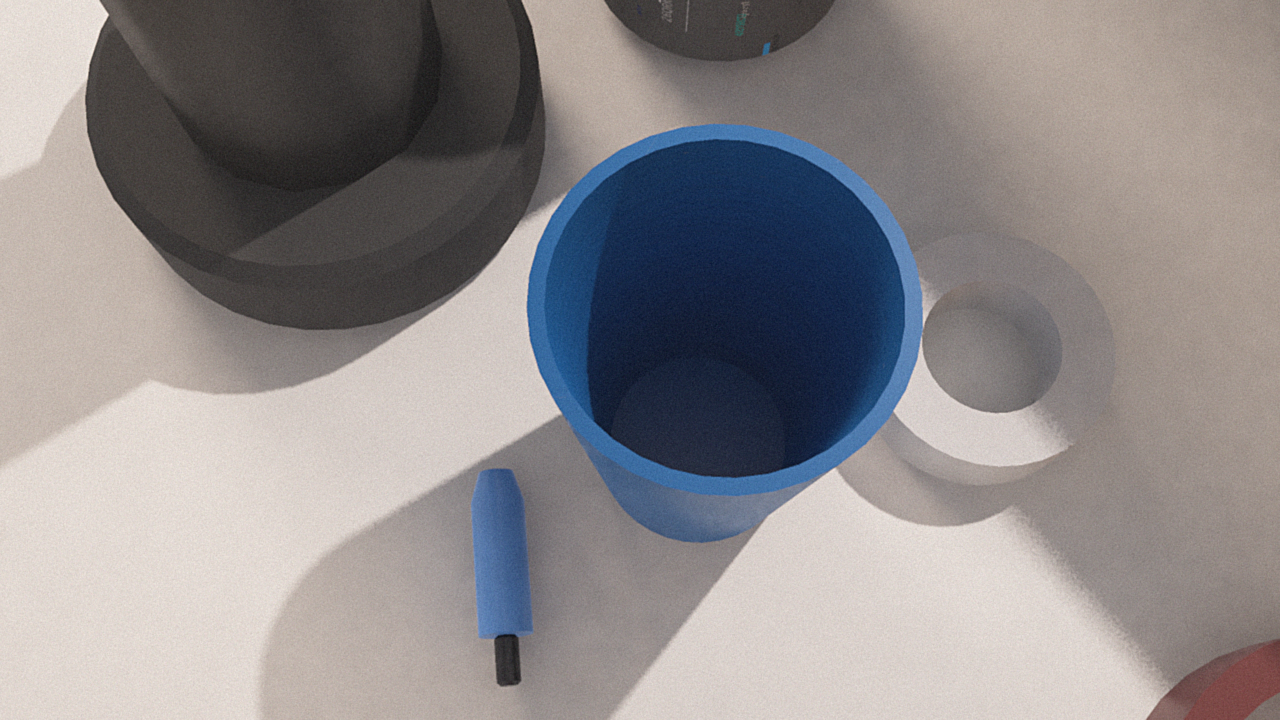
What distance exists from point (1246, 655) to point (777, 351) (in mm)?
117

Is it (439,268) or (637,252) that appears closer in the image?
(637,252)

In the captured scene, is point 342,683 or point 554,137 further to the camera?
point 554,137

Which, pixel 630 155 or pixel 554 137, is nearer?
pixel 630 155

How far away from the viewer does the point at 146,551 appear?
308 millimetres

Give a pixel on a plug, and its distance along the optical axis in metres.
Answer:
[501, 569], 0.295 metres

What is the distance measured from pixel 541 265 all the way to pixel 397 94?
7.6cm

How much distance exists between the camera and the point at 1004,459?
29.6cm

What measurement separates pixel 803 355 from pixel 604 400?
1.79 inches

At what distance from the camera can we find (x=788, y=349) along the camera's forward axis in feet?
0.959

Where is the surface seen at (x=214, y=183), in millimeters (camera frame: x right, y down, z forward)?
(-95, -39, 298)

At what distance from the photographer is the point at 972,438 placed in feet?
0.977

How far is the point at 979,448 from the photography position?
11.70 inches

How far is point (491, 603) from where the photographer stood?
0.961 feet

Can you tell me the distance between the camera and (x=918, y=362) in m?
0.303

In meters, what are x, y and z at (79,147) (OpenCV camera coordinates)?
(-0.142, -0.054, 0.339)

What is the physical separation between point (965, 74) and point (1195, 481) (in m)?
0.117

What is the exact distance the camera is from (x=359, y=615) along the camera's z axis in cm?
30.3
